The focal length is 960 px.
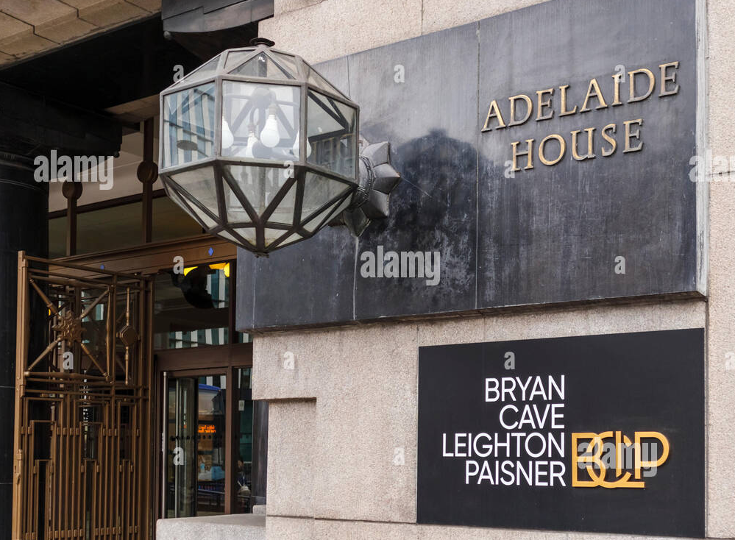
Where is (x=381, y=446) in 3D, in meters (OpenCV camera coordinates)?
(0.08, 1.01, 5.44)

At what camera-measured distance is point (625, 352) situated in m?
4.54

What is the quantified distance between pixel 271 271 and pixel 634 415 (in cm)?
255

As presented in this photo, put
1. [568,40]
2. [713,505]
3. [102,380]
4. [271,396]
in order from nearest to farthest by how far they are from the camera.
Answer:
[713,505]
[568,40]
[271,396]
[102,380]

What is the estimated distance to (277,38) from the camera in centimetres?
646

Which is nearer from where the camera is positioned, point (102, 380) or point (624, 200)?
point (624, 200)

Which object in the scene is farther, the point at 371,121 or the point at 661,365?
the point at 371,121

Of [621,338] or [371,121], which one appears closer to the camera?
[621,338]

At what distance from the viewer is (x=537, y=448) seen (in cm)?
477

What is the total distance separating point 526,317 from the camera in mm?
4950

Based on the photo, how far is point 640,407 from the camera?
4.43 meters

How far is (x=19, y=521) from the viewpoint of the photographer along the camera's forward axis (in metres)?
9.04

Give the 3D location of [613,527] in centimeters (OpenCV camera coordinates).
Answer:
(116, 121, 445)

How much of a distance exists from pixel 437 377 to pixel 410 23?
6.92ft

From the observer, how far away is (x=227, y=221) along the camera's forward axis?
4.79m

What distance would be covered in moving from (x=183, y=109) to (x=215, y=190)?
482mm

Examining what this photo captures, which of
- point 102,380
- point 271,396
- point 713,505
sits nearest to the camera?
point 713,505

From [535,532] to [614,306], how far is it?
3.90 ft

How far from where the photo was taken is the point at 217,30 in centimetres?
722

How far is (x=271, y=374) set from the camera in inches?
239

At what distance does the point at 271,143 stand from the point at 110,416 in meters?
6.24

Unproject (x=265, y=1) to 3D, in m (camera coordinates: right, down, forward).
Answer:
(-0.73, -1.92, 7.00)

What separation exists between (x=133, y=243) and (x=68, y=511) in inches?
122
